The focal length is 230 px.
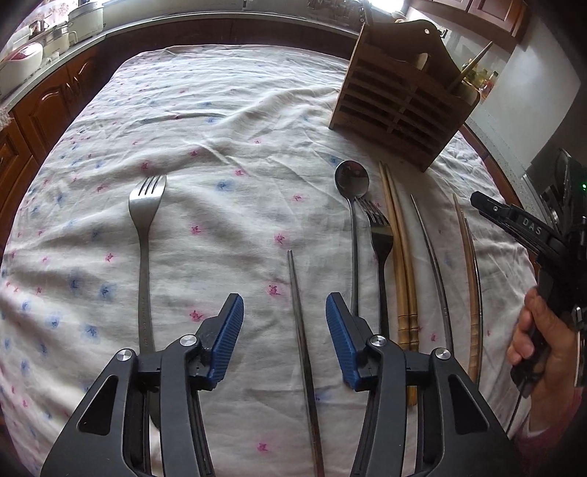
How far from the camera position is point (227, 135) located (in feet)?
0.65

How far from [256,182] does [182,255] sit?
0.08 m

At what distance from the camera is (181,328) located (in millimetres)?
115

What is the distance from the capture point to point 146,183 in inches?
6.03

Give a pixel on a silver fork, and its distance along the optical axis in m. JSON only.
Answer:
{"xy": [145, 235], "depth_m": 0.133}

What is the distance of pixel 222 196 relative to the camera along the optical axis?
0.16m

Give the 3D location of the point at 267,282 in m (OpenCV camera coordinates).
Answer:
(-0.009, 0.026, 0.140)

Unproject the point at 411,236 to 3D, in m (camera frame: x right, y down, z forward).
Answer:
(0.117, -0.004, 0.183)

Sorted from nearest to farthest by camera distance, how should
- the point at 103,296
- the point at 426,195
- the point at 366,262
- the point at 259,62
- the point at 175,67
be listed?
the point at 103,296, the point at 366,262, the point at 426,195, the point at 175,67, the point at 259,62

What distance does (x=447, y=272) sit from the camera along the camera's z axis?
0.17 meters

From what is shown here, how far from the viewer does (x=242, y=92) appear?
0.25m

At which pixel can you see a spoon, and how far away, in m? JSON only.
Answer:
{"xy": [351, 180], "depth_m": 0.188}

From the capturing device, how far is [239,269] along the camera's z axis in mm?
140

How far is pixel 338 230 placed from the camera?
0.17 m

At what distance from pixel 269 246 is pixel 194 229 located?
0.05 metres

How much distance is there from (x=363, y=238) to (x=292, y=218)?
5.8cm

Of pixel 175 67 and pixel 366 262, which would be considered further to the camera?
pixel 175 67

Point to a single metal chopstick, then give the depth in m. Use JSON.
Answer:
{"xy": [301, 338], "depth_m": 0.127}

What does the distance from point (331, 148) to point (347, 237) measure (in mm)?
107

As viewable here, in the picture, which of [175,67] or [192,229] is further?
[175,67]

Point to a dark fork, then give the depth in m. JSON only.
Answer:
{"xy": [378, 228], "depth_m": 0.162}
